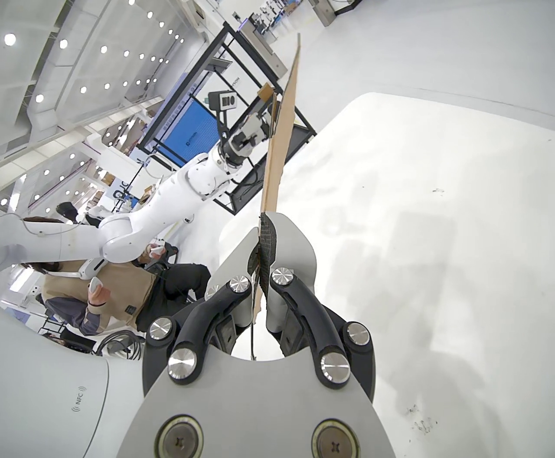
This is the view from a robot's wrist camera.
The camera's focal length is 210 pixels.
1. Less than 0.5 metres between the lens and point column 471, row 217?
yes
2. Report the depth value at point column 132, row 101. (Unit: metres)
I'd say 5.14 metres.
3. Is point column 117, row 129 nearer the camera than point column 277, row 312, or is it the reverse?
Point column 277, row 312 is closest.
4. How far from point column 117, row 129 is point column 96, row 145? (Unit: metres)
Roughly 0.78 metres.
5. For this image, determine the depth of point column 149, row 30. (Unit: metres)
Roughly 4.46 metres from the viewpoint.
